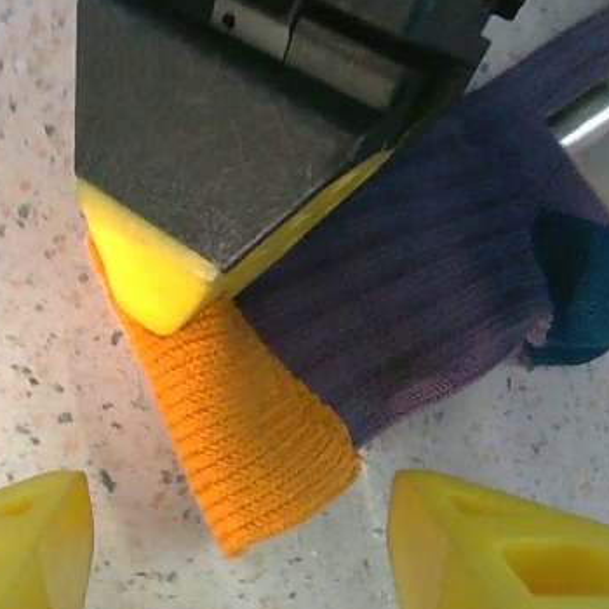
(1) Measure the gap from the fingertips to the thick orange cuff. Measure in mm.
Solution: 53
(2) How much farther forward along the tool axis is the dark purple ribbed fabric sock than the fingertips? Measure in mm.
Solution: 99
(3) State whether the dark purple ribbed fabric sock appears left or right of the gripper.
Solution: right
